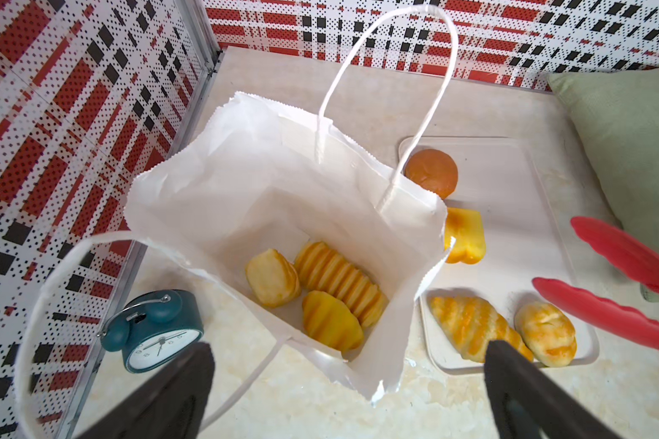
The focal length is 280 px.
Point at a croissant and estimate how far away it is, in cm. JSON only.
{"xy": [470, 321], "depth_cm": 39.1}
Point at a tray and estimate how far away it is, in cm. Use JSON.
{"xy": [501, 190], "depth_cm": 53.7}
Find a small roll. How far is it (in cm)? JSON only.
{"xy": [543, 325], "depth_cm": 39.4}
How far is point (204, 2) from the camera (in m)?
0.564
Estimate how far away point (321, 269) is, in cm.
40.7
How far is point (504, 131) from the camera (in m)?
0.601
